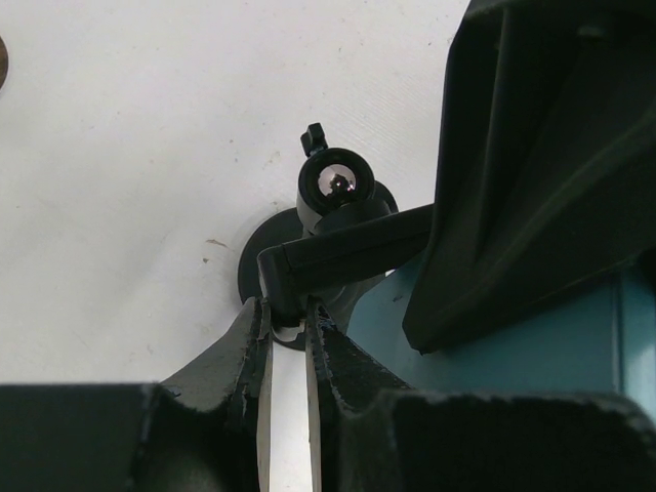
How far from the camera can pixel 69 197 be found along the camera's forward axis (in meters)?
0.33

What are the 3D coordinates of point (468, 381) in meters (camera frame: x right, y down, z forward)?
(0.030, 0.029, 0.098)

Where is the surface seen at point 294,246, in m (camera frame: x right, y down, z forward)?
(-0.011, 0.000, 0.139)

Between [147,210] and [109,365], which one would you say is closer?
[109,365]

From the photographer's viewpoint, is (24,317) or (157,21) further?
(157,21)

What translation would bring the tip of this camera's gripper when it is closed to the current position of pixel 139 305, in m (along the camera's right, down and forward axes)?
(-0.129, 0.025, 0.176)

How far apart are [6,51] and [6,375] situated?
252mm

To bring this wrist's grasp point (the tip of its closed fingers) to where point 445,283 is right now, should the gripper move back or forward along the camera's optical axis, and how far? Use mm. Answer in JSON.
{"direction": "back", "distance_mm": 46}

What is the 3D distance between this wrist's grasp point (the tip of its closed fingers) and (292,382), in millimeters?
209

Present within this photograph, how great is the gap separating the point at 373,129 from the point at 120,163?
21.2 centimetres

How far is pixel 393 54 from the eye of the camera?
409mm

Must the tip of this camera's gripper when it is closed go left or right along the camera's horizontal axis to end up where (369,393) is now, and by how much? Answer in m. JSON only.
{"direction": "right", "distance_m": 0.019}

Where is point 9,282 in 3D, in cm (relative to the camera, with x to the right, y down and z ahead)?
(-23.3, 2.7, 30.7)

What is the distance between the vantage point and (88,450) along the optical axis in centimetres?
3.0

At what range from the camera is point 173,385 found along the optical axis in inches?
2.90

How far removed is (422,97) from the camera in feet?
1.34

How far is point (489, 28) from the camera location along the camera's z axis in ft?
0.30

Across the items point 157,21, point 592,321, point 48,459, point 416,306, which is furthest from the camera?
point 157,21

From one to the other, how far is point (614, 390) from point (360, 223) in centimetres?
9.0

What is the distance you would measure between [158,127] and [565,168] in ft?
1.11

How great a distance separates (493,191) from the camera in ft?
0.28

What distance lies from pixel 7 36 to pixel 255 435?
0.41 m

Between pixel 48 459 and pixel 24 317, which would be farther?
pixel 24 317

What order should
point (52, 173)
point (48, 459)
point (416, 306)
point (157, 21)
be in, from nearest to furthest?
point (48, 459) < point (416, 306) < point (52, 173) < point (157, 21)

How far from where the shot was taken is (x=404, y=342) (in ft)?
0.43

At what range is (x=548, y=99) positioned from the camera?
79 mm

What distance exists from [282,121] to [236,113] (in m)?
0.04
